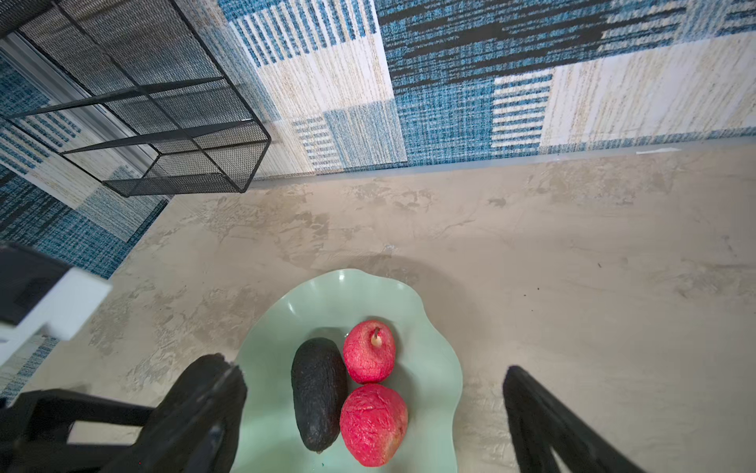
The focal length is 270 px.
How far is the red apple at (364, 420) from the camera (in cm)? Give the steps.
Real size ≈ 5.5 cm
Edges: (342, 409), (402, 440)
Size in pixels = √((402 - 342)² + (440 - 409)²) = 68 px
Depth = focal length × real size / size in pixels = 270 × 5.5 / 68 = 21.8 cm
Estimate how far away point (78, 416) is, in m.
0.165
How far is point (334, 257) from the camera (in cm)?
40.2
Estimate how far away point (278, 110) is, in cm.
47.6
